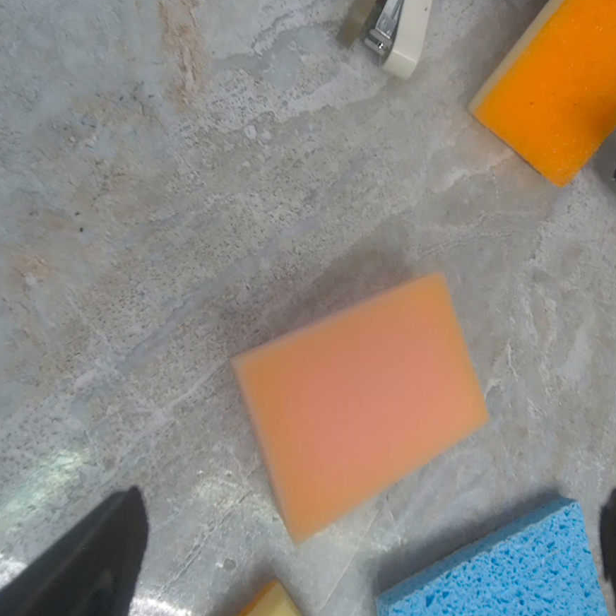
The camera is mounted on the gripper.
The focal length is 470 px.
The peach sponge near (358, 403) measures 10.0cm across.
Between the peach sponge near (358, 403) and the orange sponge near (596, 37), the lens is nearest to the peach sponge.
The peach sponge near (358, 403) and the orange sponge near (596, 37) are 20.6cm apart.
